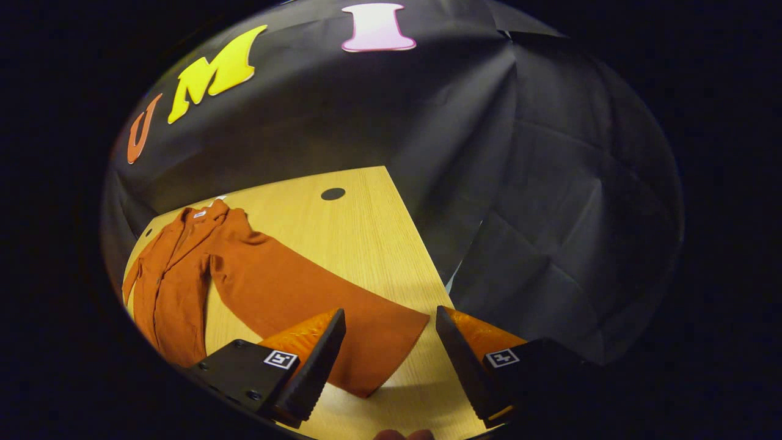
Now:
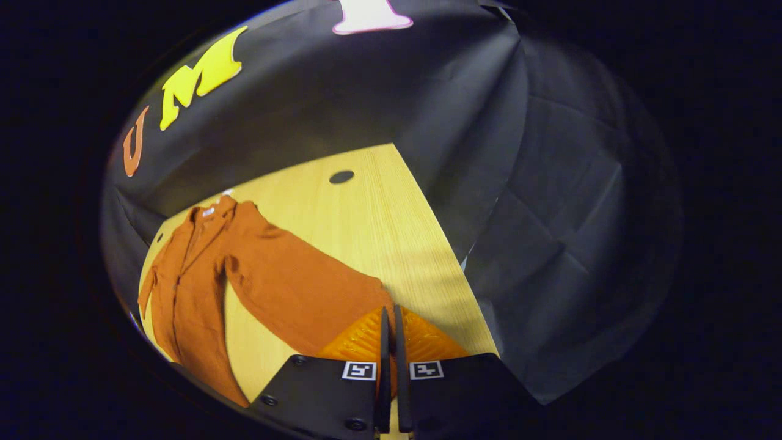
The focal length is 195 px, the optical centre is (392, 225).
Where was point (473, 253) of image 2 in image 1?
[459, 272]
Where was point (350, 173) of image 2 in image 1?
[342, 191]
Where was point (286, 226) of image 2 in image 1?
[275, 235]
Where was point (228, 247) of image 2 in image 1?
[213, 248]
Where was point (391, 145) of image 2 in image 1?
[382, 168]
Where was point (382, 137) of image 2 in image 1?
[374, 159]
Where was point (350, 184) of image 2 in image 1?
[340, 202]
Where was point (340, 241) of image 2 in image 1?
[327, 253]
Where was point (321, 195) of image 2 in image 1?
[312, 210]
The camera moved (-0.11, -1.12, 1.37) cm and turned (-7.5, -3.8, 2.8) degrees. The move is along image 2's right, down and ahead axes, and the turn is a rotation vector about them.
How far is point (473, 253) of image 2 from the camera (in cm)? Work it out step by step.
In image 1: (459, 272)
Lens distortion: too large to triangulate
Depth ≈ 77.3 cm
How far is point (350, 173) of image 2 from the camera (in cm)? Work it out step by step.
In image 1: (342, 191)
Lens distortion: too large to triangulate
Depth ≈ 40.2 cm
